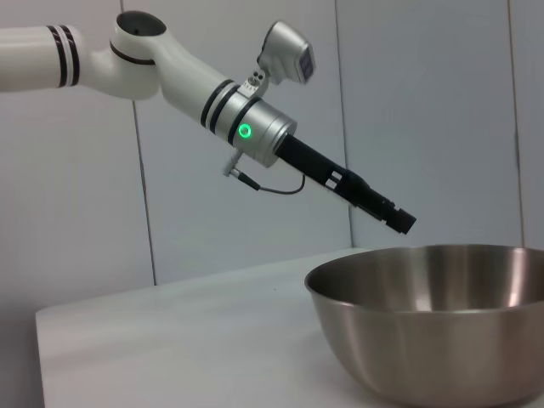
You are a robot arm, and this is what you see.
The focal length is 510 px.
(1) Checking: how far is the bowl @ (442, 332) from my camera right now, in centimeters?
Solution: 32.2
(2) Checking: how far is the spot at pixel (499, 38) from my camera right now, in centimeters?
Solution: 68.4
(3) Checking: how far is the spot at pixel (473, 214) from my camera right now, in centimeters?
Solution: 76.4
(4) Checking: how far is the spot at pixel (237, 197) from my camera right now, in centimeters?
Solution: 92.0
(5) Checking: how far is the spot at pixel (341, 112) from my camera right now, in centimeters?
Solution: 100.0
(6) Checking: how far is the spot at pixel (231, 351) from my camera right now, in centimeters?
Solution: 53.8
